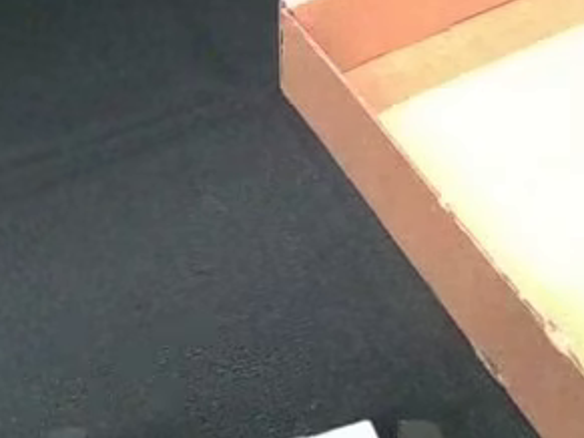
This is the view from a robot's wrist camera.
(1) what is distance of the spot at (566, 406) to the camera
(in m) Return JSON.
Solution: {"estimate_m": 0.196}
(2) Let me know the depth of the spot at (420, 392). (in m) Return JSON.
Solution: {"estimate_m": 0.220}
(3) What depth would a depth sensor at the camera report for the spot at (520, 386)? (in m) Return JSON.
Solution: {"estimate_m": 0.212}
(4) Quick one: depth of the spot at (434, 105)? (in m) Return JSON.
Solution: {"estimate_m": 0.274}
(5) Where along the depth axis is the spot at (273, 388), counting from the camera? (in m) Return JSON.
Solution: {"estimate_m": 0.219}
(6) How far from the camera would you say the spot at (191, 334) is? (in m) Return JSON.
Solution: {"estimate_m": 0.227}
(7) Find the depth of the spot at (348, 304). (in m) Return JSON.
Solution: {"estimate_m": 0.234}
